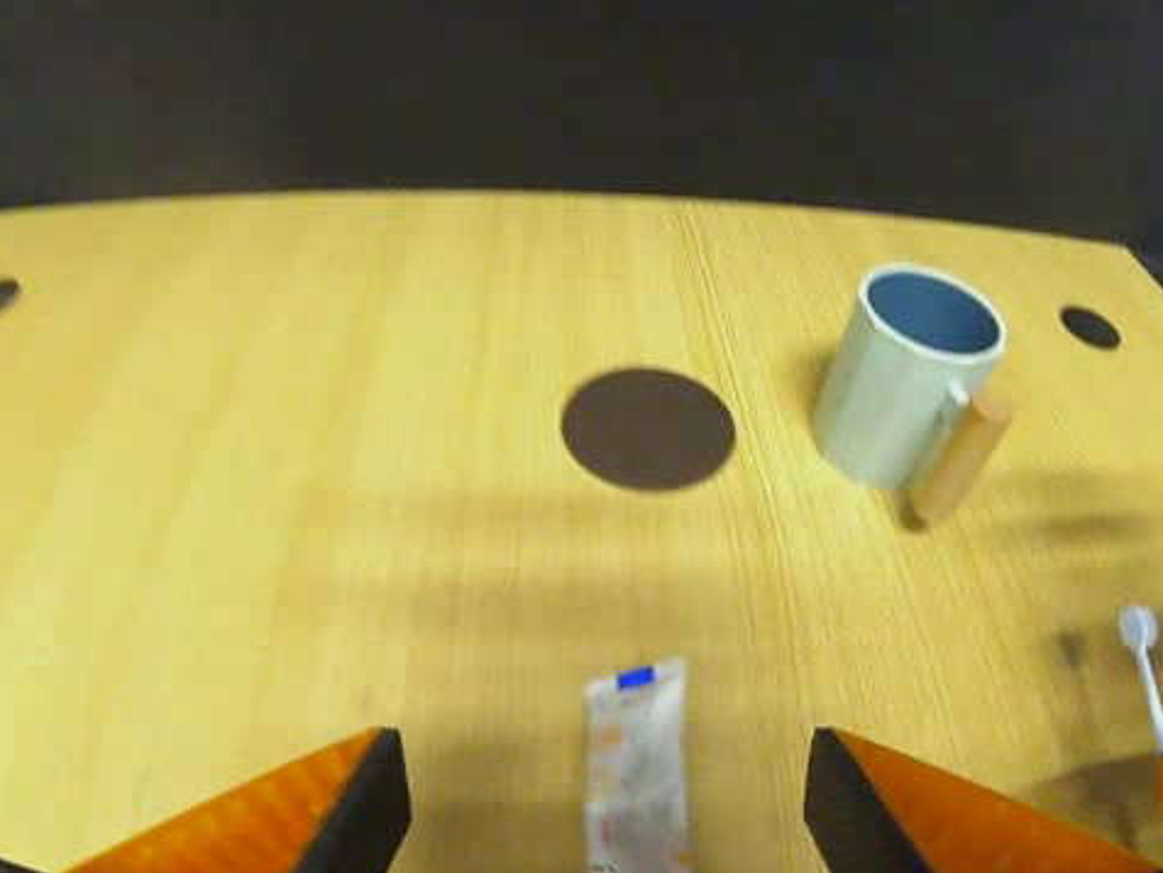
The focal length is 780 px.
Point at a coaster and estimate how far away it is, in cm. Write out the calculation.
Pixel: (648, 429)
Edges: (563, 430), (736, 430)
Apparent size = 736 - 563 = 173 px
Real size ~ 8.6 cm
Depth = focal length * real size / apparent size = 780 * 8.6 / 173 = 38.8 cm
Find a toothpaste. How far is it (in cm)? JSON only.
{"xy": [641, 832], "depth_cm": 22.5}
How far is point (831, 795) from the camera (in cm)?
12.2
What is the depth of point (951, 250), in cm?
54.0
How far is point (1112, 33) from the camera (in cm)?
40.8
